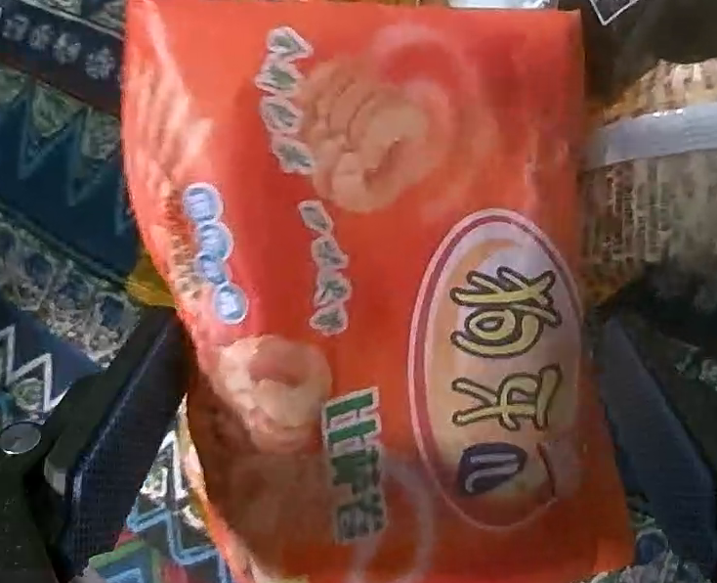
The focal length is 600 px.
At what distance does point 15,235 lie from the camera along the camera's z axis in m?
0.197

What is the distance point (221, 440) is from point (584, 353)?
0.234 ft

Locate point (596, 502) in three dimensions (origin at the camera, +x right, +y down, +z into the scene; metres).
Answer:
(0.052, 0.050, 0.125)

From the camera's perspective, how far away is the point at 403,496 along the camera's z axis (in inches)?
4.40

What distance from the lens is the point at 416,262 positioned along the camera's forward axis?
0.103 meters

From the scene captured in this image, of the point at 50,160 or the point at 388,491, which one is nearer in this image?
the point at 388,491

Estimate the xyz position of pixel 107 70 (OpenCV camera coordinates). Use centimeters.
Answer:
(-9.0, -7.4, 19.0)

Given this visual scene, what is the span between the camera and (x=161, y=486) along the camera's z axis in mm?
177

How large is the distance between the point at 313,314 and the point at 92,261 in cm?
12.6

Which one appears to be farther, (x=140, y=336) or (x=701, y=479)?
(x=140, y=336)

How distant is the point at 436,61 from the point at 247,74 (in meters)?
0.032

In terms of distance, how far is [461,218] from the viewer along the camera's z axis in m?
0.104

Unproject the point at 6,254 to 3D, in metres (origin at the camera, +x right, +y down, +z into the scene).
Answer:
(-0.131, -0.007, 0.198)

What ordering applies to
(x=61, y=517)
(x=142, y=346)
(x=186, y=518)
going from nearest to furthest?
1. (x=61, y=517)
2. (x=142, y=346)
3. (x=186, y=518)

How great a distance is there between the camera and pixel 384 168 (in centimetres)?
9.8

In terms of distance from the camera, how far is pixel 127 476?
3.43 inches

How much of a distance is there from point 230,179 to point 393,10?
0.039 meters

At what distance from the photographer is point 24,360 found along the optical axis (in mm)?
190

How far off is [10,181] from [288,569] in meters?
0.169

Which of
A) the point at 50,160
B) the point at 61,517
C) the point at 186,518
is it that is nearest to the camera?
the point at 61,517

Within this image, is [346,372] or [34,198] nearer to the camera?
[346,372]

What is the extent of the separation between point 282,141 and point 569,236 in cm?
5.6

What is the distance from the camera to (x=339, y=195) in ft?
0.317
